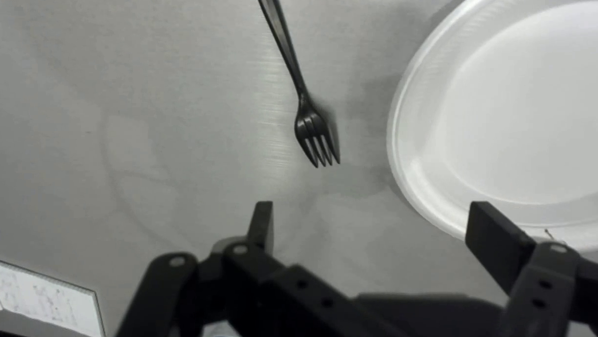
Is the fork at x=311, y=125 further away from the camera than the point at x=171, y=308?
Yes

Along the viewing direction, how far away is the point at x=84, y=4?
29.1 centimeters

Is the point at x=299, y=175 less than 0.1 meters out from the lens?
No

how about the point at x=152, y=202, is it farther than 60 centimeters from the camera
No

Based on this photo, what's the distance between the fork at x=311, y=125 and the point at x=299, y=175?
6.1 centimeters

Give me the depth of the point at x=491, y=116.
26.3 centimeters

